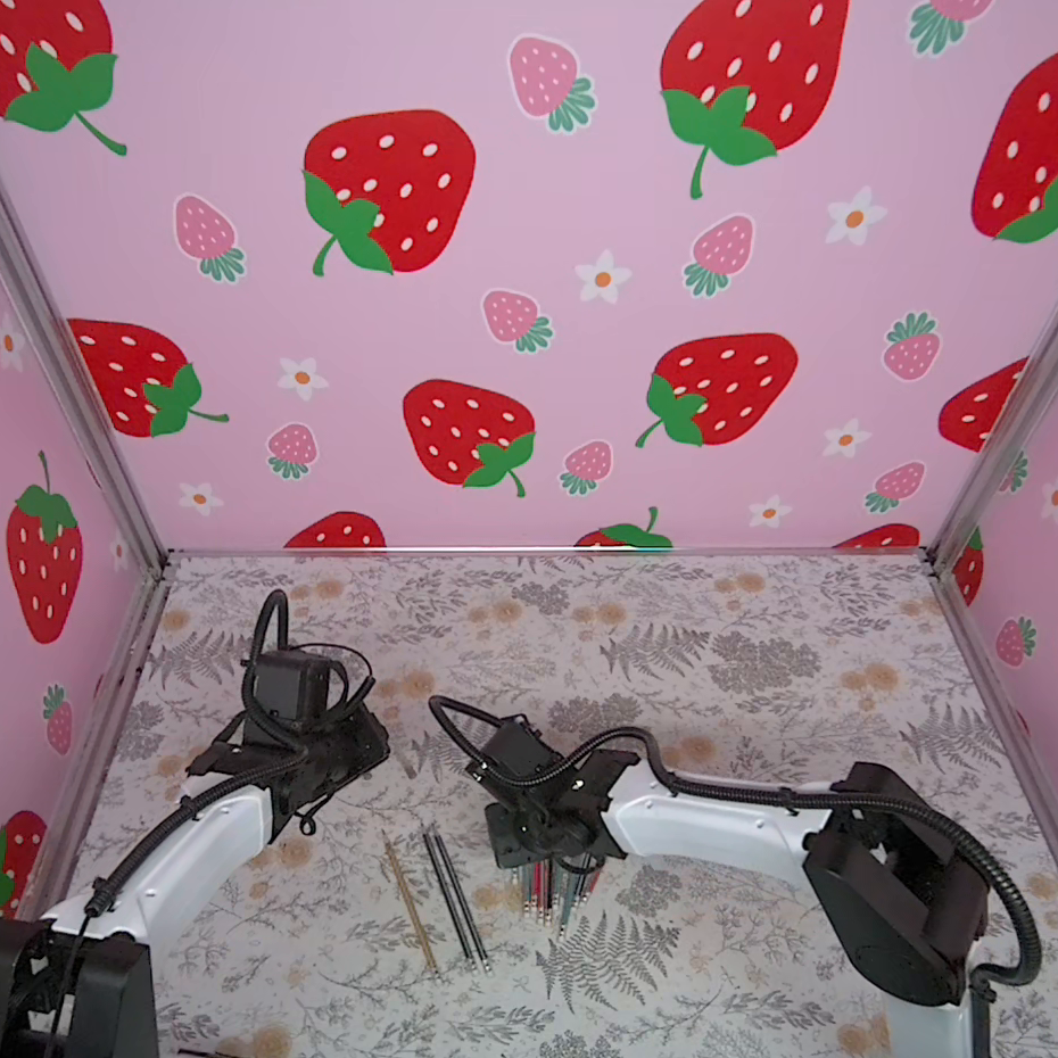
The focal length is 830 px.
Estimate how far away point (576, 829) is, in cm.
66.4
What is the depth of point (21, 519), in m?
0.953
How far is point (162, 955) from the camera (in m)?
0.487
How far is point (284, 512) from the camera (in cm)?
121.3
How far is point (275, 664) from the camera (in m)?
0.692
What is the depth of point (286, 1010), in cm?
83.6
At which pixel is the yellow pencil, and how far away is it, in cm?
(426, 944), 87.4 cm
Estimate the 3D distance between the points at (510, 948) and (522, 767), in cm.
26.2
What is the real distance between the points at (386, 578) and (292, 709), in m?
0.548
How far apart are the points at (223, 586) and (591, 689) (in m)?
0.551
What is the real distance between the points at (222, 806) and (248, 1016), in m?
0.370
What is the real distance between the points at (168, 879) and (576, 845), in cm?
30.7
